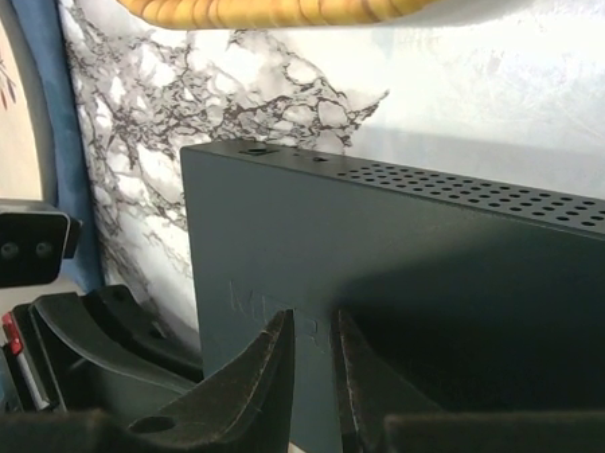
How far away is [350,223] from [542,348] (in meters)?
0.056

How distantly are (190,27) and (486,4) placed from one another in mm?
91

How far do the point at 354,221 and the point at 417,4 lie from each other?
53mm

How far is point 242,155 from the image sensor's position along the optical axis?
17.3cm

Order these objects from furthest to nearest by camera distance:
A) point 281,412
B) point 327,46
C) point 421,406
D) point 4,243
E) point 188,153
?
point 4,243 > point 188,153 > point 327,46 > point 281,412 > point 421,406

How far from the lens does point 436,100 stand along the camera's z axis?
14.0cm

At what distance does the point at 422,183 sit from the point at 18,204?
0.226 m

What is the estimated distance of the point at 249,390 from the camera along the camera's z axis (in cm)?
8.9

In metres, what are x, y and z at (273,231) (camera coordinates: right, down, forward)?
(-0.009, 0.002, 0.163)

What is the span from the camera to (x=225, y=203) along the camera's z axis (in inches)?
6.97

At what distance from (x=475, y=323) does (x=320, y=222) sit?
0.166 ft

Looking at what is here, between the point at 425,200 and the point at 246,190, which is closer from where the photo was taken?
the point at 425,200

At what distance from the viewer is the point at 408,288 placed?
5.10 inches

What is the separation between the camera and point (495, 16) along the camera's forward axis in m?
0.123

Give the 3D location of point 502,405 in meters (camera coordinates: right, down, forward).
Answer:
(0.046, 0.041, 0.118)

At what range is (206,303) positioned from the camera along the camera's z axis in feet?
0.667

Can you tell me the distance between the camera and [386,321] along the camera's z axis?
138 mm

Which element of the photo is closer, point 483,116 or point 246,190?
point 483,116

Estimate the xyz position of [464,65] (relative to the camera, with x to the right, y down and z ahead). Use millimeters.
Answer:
(41, -40, 132)

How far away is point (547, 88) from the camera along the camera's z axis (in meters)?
0.118

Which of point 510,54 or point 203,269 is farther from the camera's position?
point 203,269

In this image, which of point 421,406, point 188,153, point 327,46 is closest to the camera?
point 421,406

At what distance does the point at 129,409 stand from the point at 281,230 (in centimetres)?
14.0
